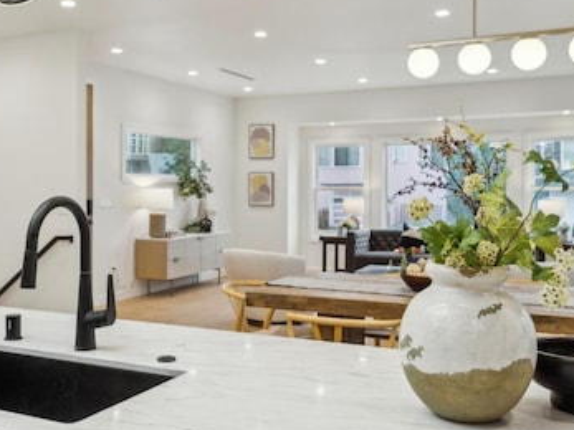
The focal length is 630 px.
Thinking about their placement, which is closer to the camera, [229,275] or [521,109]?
[229,275]

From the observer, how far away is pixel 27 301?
594 cm

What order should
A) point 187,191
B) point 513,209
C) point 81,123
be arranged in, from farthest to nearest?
1. point 187,191
2. point 81,123
3. point 513,209

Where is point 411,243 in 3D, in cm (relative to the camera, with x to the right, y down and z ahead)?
(153, 35, 802)

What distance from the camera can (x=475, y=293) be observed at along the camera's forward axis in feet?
3.70

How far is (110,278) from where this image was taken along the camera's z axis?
1.65 meters

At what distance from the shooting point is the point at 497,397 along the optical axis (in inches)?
43.7

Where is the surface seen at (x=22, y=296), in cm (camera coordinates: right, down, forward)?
(-253, 78, 592)

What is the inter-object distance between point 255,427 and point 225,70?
6.98 meters

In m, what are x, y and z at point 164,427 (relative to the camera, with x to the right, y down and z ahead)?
(-0.21, 0.37, 1.09)

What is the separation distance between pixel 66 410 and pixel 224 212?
328 inches

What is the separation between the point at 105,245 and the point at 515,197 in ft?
18.5

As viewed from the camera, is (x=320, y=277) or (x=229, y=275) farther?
(x=229, y=275)

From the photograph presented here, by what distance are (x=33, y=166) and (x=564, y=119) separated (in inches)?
275

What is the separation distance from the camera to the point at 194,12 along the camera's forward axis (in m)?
5.15

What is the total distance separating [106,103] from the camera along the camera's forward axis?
286 inches

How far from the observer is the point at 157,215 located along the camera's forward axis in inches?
308

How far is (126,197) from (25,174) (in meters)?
1.91

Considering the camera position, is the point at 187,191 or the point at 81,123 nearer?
the point at 81,123

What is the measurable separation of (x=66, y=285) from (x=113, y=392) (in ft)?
14.6

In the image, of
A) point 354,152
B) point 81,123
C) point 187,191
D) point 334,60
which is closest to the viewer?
point 81,123

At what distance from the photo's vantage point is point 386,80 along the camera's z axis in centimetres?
851

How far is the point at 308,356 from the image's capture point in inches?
63.4
